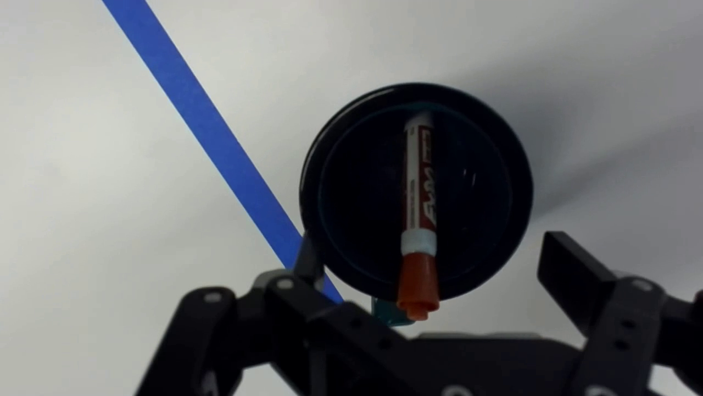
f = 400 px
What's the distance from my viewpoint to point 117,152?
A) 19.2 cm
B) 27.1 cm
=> B) 27.1 cm
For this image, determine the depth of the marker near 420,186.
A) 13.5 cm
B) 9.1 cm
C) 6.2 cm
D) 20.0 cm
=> D) 20.0 cm
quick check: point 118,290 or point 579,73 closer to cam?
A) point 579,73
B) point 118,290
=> A) point 579,73
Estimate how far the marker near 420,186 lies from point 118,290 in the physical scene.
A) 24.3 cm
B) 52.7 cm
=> A) 24.3 cm
